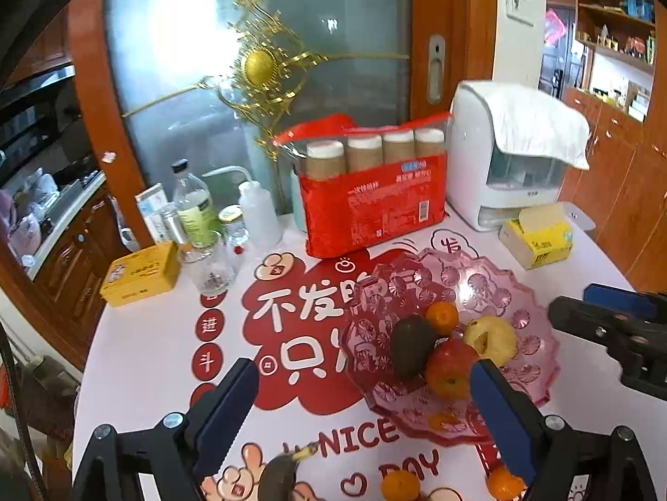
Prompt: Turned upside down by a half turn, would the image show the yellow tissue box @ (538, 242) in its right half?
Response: no

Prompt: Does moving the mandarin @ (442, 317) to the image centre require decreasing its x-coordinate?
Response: yes

